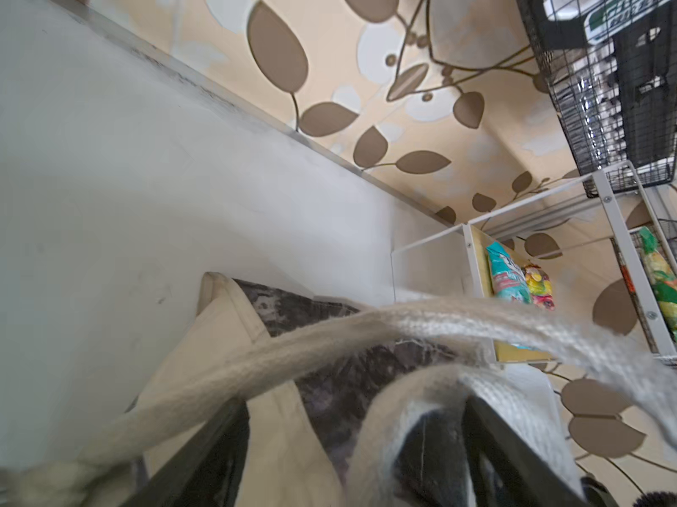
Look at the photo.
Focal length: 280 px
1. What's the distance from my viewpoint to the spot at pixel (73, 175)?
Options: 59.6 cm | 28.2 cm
28.2 cm
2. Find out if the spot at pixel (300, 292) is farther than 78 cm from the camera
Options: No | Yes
No
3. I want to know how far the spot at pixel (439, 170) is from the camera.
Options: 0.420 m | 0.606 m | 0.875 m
0.606 m
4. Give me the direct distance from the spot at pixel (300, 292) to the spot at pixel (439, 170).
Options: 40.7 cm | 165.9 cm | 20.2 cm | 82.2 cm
40.7 cm
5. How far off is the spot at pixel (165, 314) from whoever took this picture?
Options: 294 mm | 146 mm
294 mm
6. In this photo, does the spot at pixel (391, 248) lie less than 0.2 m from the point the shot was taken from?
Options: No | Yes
No
